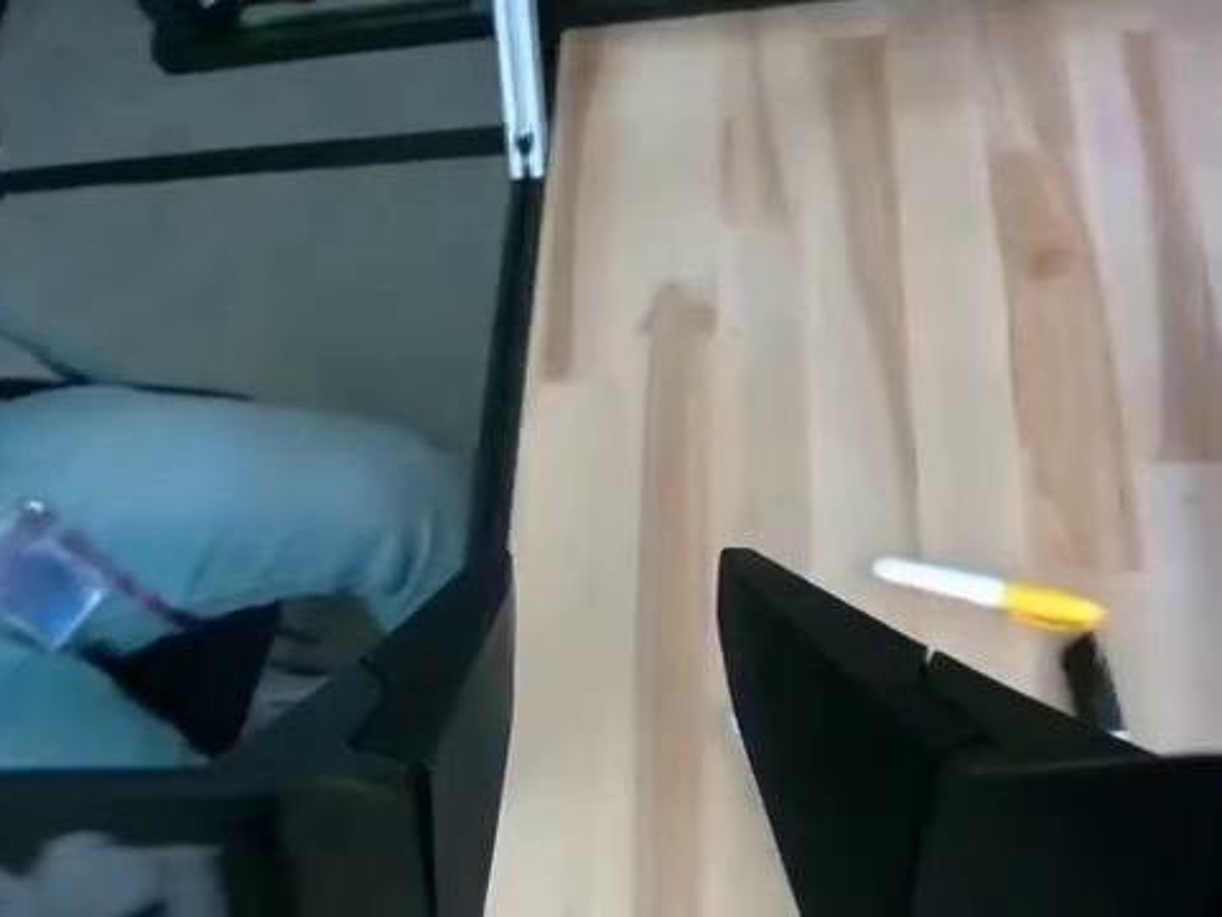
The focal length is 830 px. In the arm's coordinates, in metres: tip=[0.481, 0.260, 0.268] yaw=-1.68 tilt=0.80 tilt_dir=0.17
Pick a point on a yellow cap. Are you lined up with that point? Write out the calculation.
Yellow cap: at (1057, 610)
Going straight down, the gripper lands at: (750, 740)
Gap right in the picture ≈ 0.125 m
Gap up in the picture ≈ 0.047 m
Picture right, in the arm's axes = (cos(yaw), sin(yaw)) = (cos(-1.68), sin(-1.68)) = (-0.109, -0.994)
Picture up, in the arm's axes = (-sin(yaw), cos(yaw)) = (0.994, -0.109)
Move = gap right × picture right + gap up × picture up = 0.125 × (-0.109, -0.994) + 0.047 × (0.994, -0.109) = (0.033, -0.129) m
Goal = tip + move = (0.481, 0.260) + (0.033, -0.129) = (0.514, 0.131) m
Distance to move = √(0.033² + (-0.129)²) = 0.133 m
Lined up (within 0.02 m)? 0.133 ≥ 0.02, so no
